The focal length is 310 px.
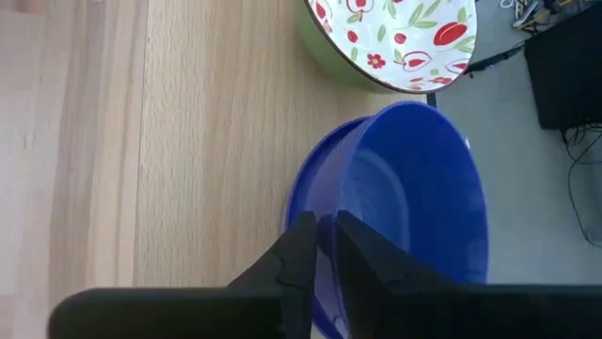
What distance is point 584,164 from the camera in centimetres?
199.3

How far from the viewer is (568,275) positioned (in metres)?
1.785

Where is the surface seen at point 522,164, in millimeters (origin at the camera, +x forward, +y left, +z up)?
(1778, -1314, 51)

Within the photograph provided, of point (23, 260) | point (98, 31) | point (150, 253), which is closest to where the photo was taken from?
point (150, 253)

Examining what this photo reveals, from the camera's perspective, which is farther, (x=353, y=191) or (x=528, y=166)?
(x=528, y=166)

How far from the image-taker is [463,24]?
18.2 cm

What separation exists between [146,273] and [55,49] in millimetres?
252

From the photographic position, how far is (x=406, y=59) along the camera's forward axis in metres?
0.196

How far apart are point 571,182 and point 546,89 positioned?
614 millimetres

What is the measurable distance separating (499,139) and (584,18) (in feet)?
2.477

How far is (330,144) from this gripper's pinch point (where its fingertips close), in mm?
50

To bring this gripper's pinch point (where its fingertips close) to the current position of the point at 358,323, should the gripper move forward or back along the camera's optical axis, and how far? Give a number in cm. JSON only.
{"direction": "back", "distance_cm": 2.9}

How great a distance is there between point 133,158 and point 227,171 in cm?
16.6

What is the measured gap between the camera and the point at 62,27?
0.277 m

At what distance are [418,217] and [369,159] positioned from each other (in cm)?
4.8

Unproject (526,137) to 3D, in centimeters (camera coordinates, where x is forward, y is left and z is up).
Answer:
(183.0, -137.5, 21.7)

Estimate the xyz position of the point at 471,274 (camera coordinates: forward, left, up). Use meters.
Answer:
(0.160, -0.091, -0.054)

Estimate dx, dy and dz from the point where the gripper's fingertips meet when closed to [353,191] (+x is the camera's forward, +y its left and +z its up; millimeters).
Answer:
(56, -19, 8)

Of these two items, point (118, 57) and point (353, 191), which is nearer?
point (353, 191)

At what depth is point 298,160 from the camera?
0.183 meters

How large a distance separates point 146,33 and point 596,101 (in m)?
2.243

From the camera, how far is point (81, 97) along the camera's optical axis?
0.275m

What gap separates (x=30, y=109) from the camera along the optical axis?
0.852 ft

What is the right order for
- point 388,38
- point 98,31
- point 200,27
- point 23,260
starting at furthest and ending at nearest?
point 98,31 > point 23,260 > point 388,38 > point 200,27

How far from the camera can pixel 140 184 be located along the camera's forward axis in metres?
0.150

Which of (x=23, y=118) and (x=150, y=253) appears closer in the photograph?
(x=150, y=253)

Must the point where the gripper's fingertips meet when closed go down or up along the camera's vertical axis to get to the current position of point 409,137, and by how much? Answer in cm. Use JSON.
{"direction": "up", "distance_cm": 3.7}
